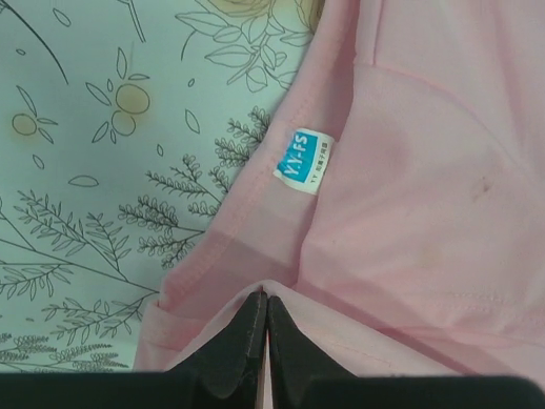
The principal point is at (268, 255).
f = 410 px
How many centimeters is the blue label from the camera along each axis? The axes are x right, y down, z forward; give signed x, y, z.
1.2, -3.9, 17.7
